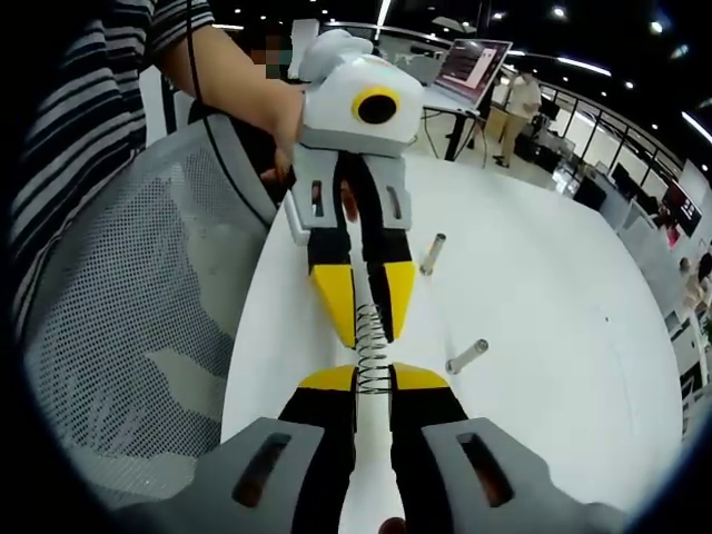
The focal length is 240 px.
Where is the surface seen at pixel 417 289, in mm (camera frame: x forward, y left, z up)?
(267, -61, -29)

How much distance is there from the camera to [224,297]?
0.23 metres

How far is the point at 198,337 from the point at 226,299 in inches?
2.27

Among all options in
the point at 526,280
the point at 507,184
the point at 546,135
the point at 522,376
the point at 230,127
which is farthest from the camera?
the point at 546,135

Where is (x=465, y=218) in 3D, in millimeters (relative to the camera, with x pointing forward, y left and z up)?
(384, -177, 80)

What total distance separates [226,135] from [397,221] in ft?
0.83

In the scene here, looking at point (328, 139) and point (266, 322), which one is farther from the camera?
point (266, 322)

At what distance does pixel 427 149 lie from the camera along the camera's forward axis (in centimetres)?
258.2

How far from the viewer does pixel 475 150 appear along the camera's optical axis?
3022 millimetres

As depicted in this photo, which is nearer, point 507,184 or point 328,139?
point 328,139

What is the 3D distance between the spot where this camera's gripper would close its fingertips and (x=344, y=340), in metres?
0.03

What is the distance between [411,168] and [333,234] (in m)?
0.43

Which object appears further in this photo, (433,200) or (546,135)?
(546,135)

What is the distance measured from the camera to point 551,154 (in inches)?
118.40

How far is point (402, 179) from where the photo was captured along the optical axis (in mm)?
162

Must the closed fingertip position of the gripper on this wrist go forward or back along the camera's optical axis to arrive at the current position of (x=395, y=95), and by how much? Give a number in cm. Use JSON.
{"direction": "back", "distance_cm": 1.9}

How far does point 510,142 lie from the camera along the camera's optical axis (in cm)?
247.0

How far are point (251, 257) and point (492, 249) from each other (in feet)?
1.16

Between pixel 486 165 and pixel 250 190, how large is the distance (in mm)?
3222

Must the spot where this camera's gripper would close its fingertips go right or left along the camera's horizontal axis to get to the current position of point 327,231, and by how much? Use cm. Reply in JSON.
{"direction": "left", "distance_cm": 2.6}

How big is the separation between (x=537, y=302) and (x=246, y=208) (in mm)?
430

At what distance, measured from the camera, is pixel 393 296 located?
0.14m

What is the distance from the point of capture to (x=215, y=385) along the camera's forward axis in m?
0.19

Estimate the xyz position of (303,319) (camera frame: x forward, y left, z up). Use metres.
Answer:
(0.224, 0.061, -0.055)

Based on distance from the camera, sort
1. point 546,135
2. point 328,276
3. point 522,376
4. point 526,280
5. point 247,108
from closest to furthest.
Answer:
point 328,276
point 247,108
point 522,376
point 526,280
point 546,135

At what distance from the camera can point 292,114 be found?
15.8 centimetres

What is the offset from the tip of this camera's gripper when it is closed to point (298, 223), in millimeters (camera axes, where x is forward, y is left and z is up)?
(7, 43, 86)
